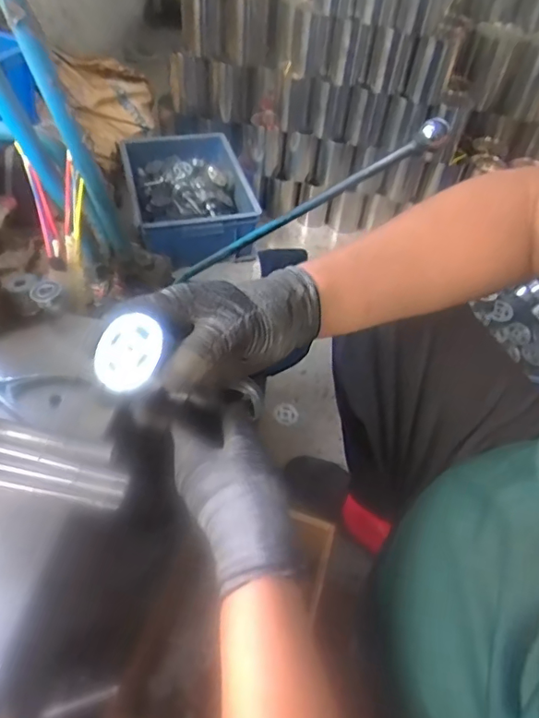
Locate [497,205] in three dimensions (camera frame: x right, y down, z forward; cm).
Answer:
(18.8, -12.7, 43.1)

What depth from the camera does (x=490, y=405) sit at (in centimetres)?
57.9

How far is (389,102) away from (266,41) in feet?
1.310

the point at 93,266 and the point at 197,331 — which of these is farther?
the point at 93,266

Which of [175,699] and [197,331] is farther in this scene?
[175,699]

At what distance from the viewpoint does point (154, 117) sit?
1.466m

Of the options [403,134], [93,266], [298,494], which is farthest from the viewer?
[403,134]

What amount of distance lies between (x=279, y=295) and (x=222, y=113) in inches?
46.47

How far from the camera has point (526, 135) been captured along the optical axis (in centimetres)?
125.6

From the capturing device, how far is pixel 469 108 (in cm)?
114.1

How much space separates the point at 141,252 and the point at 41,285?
8.80 inches

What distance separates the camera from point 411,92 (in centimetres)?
110.6

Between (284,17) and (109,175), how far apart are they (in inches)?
23.44

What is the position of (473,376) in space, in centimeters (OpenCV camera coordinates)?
(22.7, 2.0, 58.1)

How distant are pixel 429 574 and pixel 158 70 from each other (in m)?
1.408

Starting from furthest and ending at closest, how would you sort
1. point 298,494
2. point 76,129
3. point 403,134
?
point 403,134 → point 298,494 → point 76,129

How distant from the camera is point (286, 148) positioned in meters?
1.296

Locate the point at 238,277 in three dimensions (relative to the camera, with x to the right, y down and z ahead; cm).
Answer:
(-7.4, -19.6, 125.8)

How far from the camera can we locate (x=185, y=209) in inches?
51.19

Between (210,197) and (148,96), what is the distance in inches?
16.20

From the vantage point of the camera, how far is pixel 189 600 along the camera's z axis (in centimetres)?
75.0

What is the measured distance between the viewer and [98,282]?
0.739 metres

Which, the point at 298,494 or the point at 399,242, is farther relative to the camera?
the point at 298,494
